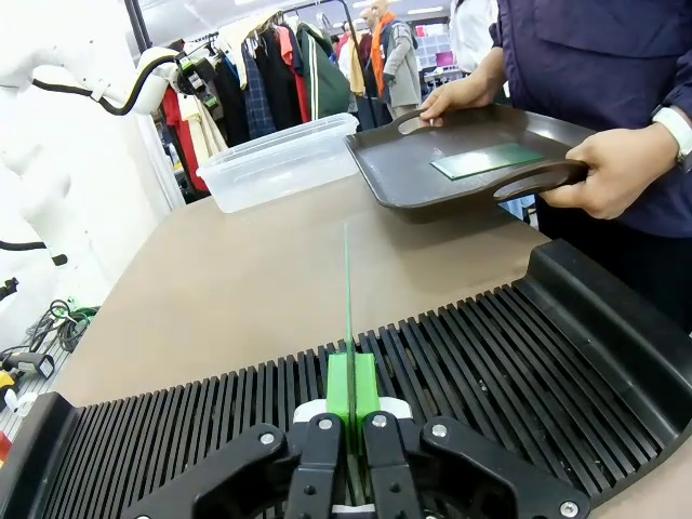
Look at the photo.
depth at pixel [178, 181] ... 86.1 inches.
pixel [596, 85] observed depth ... 13.4 inches.
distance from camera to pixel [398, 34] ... 107.1 inches.
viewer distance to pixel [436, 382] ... 9.5 inches.
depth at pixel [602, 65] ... 12.6 inches.
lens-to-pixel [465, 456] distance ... 3.4 inches.
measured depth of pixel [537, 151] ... 16.6 inches.
